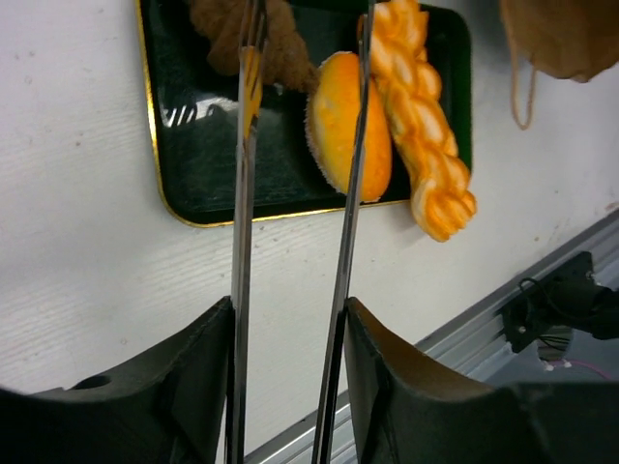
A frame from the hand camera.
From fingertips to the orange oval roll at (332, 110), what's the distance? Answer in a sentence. It measures 18.3 cm.
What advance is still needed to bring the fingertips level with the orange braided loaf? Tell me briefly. Looks like 17.8 cm.
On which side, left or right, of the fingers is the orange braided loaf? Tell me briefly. Looks like right.
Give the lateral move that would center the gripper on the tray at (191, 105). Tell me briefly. 8.3 cm left, approximately.
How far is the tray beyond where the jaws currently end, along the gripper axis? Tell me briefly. Roughly 17.9 cm ahead of the tips.
